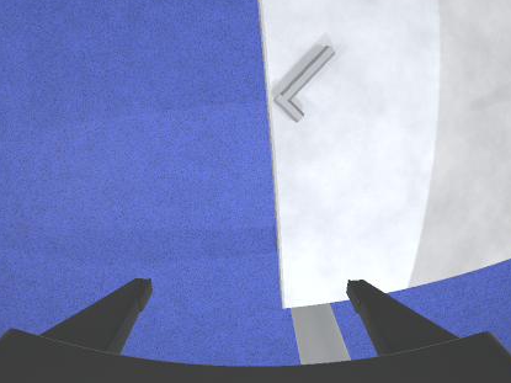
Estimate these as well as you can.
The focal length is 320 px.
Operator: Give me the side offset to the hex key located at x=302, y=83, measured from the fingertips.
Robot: 3.8cm right
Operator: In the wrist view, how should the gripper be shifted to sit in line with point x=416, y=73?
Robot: 13.5cm right; 10.2cm up
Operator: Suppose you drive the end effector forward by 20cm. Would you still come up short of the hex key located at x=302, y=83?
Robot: no
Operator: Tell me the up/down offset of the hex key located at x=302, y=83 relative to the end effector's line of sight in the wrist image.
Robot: 8.8cm up
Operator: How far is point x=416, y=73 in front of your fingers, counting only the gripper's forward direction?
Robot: ~12.7cm
